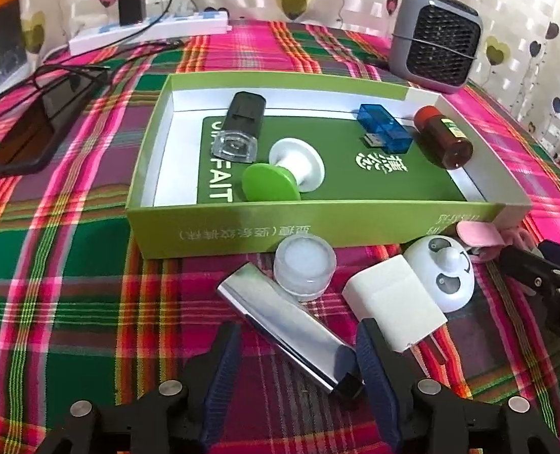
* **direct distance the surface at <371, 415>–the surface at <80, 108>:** 31 cm
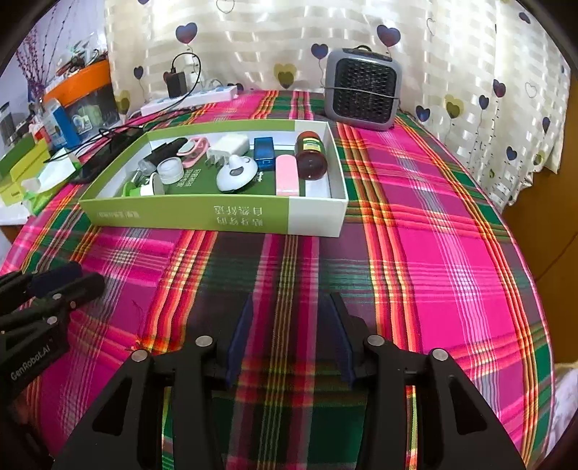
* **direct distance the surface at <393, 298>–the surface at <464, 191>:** 21 cm
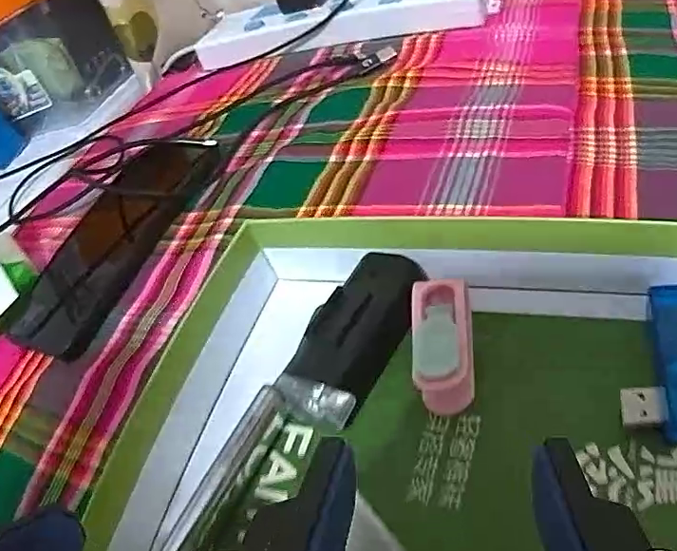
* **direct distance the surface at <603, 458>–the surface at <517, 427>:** 3 cm
